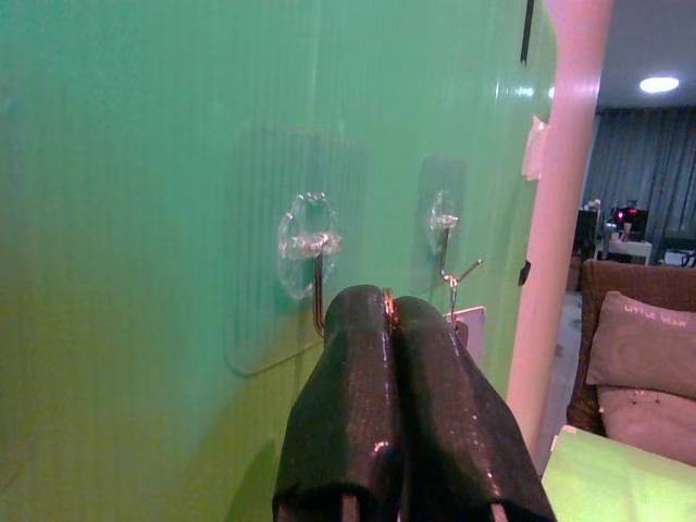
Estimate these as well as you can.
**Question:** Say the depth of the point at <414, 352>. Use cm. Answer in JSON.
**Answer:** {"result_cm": 7.5}

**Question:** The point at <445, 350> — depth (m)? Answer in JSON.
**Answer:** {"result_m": 0.074}

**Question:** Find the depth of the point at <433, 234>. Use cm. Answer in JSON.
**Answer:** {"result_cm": 19.8}

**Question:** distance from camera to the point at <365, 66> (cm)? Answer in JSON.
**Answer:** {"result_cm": 13.5}

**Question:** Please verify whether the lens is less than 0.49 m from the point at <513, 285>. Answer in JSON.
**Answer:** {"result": true}

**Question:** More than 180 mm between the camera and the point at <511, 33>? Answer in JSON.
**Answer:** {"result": true}

